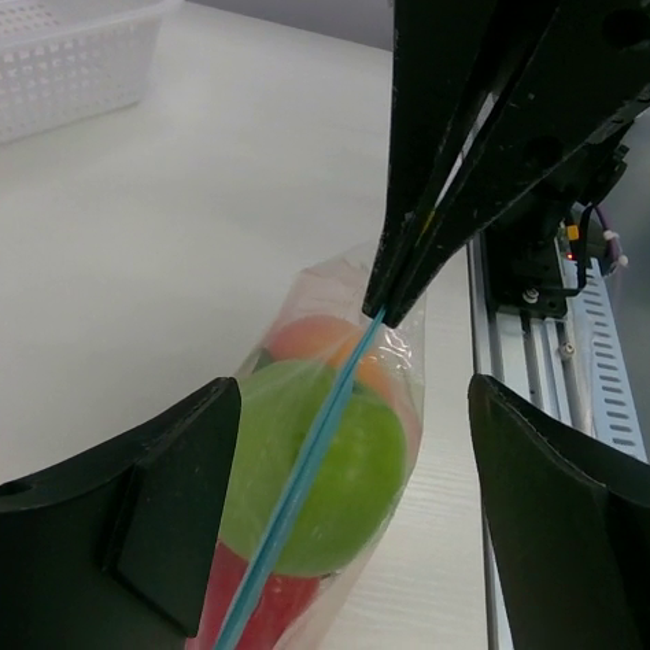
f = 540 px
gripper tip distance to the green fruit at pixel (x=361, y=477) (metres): 0.044
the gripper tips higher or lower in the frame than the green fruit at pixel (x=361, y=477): higher
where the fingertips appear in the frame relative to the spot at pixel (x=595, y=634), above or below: above
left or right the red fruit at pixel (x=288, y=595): left
